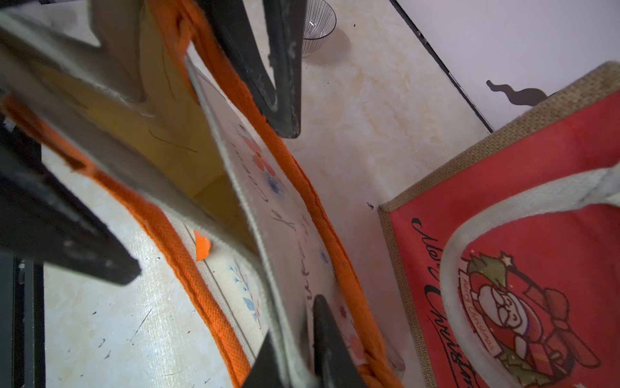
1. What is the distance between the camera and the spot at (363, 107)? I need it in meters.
0.396m
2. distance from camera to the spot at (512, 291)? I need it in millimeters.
180mm
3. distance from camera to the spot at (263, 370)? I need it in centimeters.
6.2cm
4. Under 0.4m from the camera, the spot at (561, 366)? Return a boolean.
true
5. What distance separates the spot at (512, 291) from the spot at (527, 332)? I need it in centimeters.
2.8cm
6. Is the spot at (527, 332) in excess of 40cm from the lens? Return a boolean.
false
